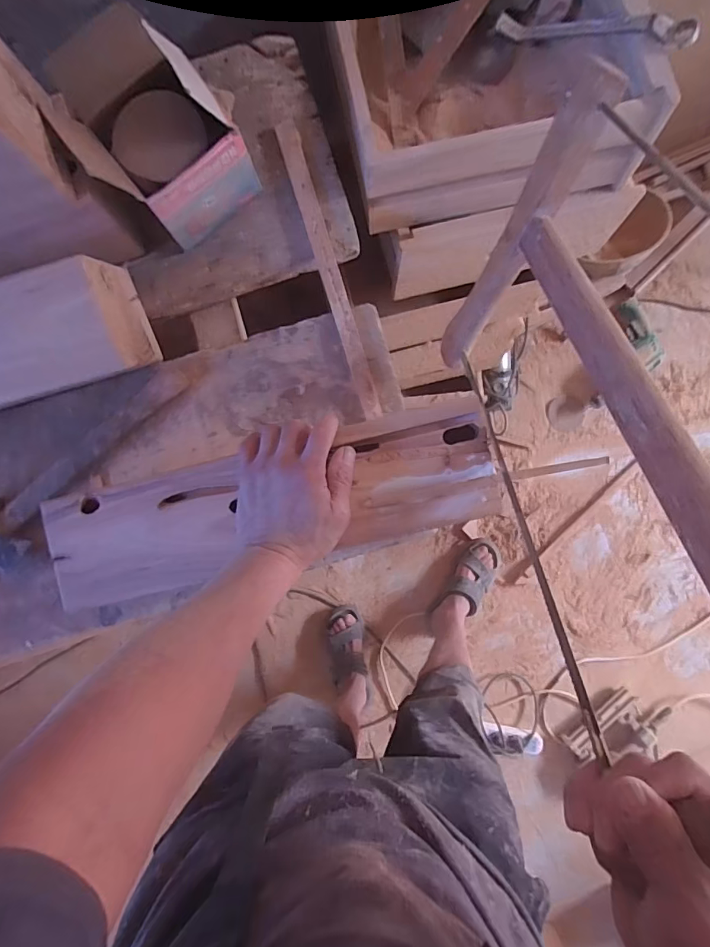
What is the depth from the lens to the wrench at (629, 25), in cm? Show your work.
Opposite edges: (493, 25), (699, 32)
Physical size across the line of sight: about 25.0 cm
Size in pixels = sqrt((699 - 493)^2 + (32 - 25)^2) = 206 px
Focal length: about 460 px
Depth = focal length * physical size / size in pixels = 460 * 25.0 / 206 = 55.8 cm
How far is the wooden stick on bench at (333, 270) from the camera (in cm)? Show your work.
Opposite edges: (282, 121), (374, 418)
Physical size across the line of sight: about 38.5 cm
Size in pixels = sqrt((374 - 282)^2 + (418 - 121)^2) = 311 px
Depth = focal length * physical size / size in pixels = 460 * 38.5 / 311 = 56.9 cm
